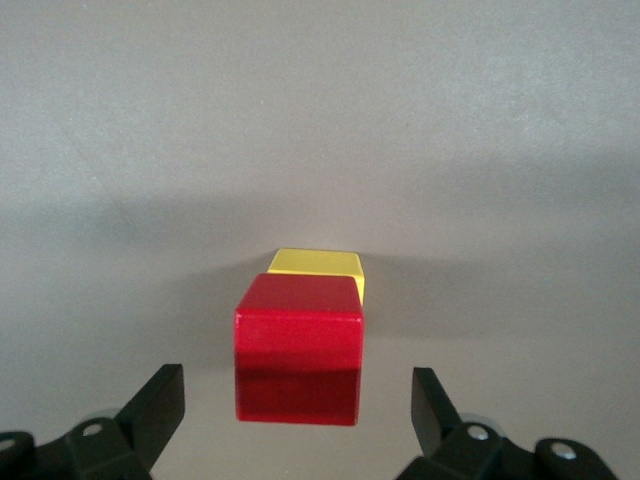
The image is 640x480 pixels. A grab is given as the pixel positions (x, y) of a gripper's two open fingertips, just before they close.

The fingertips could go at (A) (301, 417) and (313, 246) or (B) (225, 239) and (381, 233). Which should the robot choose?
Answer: A

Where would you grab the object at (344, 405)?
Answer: [[225, 331], [381, 341]]

